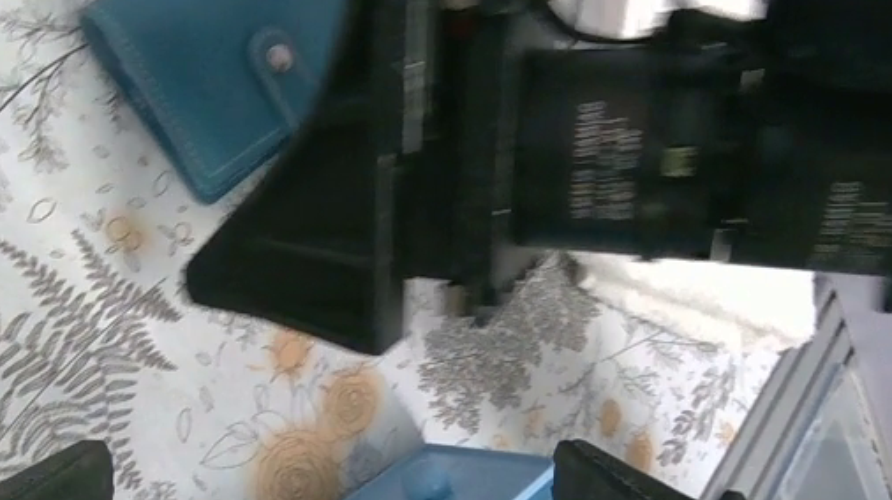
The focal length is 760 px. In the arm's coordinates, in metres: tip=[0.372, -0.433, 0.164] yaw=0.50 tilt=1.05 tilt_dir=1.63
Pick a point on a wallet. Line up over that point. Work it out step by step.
Wallet: at (214, 30)
Going straight down, the gripper lands at: (91, 412)
Error right in the picture ≈ 0.032 m
Error up in the picture ≈ 0.135 m
Picture right, in the arm's axes = (cos(yaw), sin(yaw)) = (cos(0.50), sin(0.50)) = (0.878, 0.479)
Picture up, in the arm's axes = (-sin(yaw), cos(yaw)) = (-0.479, 0.878)
Move = error right · picture right + error up · picture up = 0.032 · (0.878, 0.479) + 0.135 · (-0.479, 0.878) = (-0.037, 0.134) m
Target = tip + move = (0.372, -0.433) + (-0.037, 0.134) = (0.335, -0.299) m
Length of the move = √((-0.037)² + 0.134²) = 0.139 m
Already lined up (within 0.02 m)? 0.139 ≥ 0.02, so no
